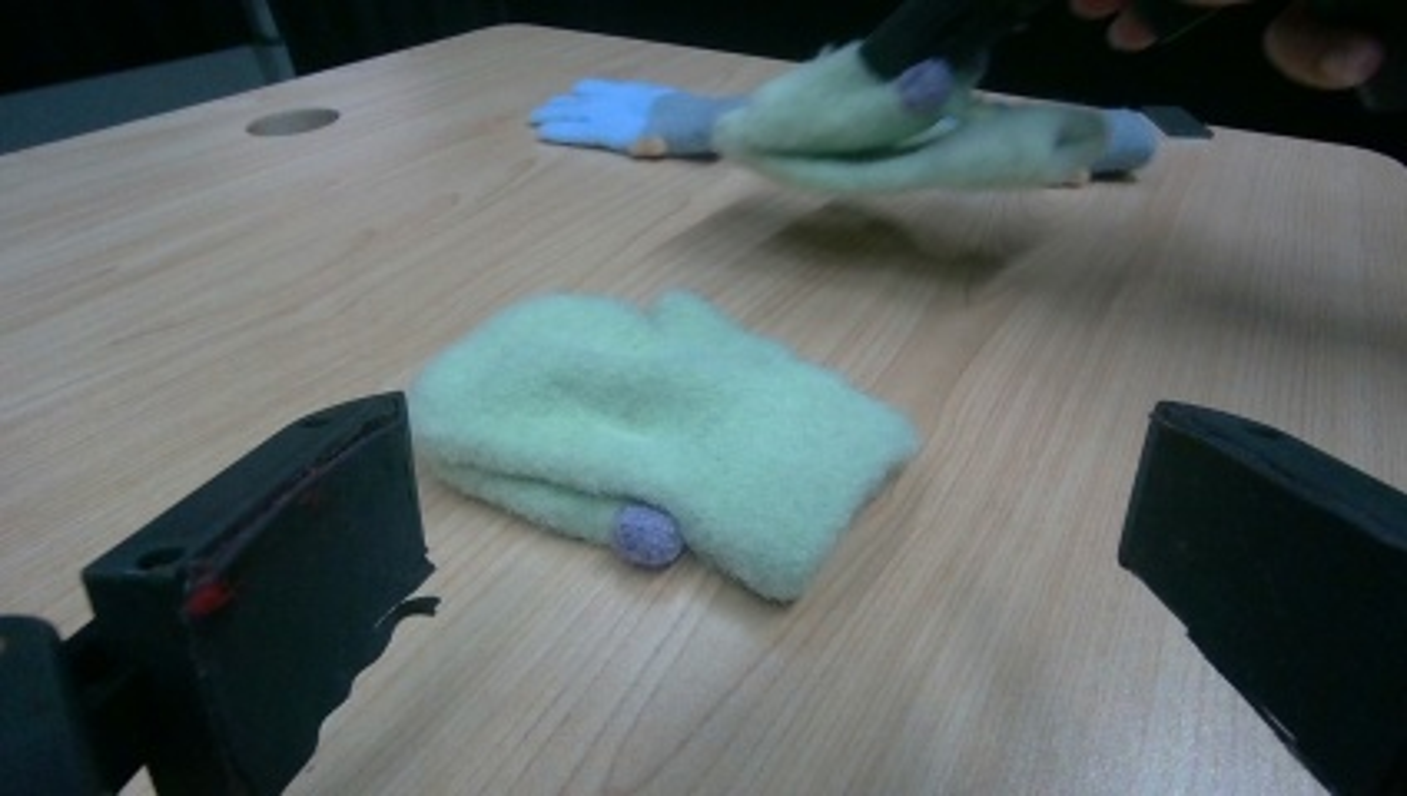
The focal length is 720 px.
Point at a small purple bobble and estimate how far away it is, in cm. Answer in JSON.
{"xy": [648, 542], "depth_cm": 15.0}
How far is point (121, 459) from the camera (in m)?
0.19
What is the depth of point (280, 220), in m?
0.30
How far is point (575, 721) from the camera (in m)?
0.13
